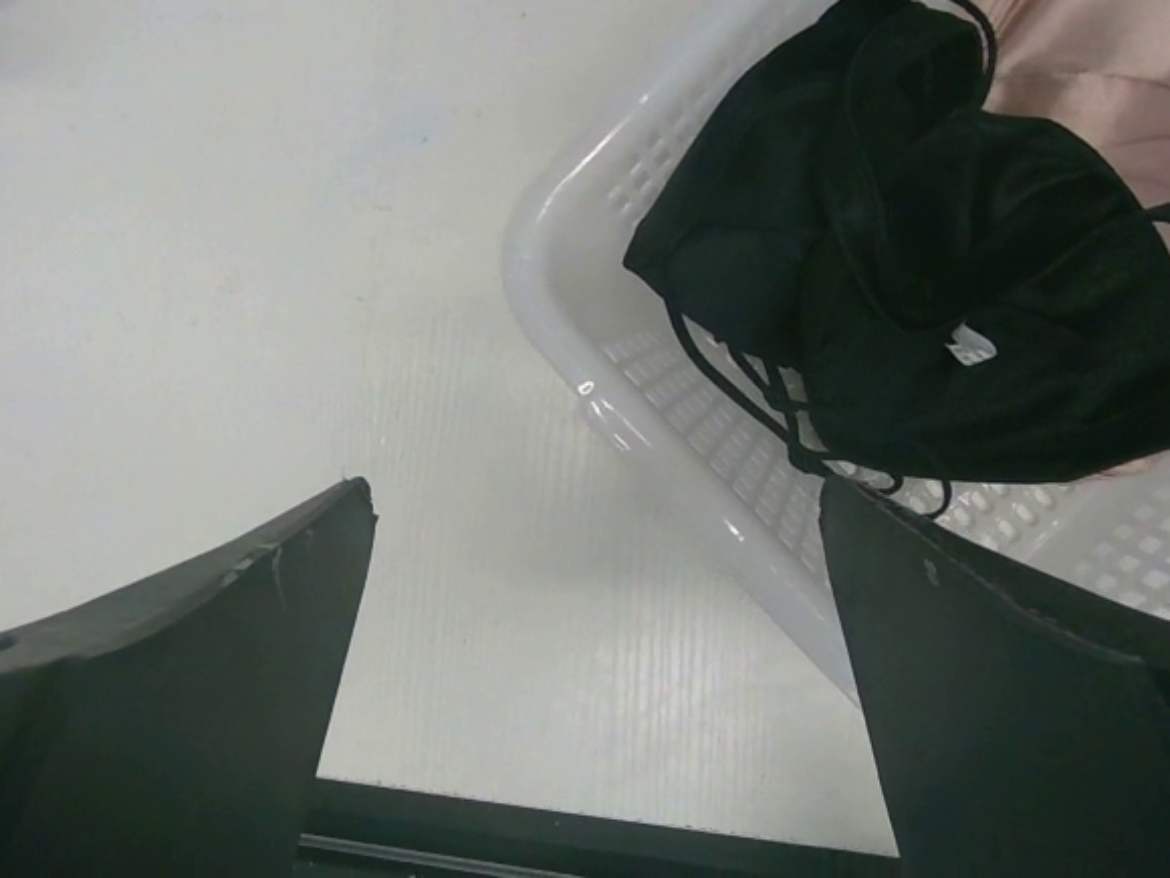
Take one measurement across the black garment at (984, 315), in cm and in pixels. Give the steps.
Actual span: about 18.1 cm
Endpoints: (722, 102), (1152, 453)
Span in the image = sqrt((1152 - 722)^2 + (453 - 102)^2) = 555 px
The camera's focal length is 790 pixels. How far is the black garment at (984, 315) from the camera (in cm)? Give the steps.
Distance from the camera = focal length * actual span / span in the image = 790 * 18.1 / 555 = 25.8 cm
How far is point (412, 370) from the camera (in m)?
0.362
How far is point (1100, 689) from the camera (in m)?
0.066
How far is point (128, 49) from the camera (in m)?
0.385
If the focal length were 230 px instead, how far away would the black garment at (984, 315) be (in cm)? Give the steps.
Distance from the camera = focal length * actual span / span in the image = 230 * 18.1 / 555 = 7.5 cm
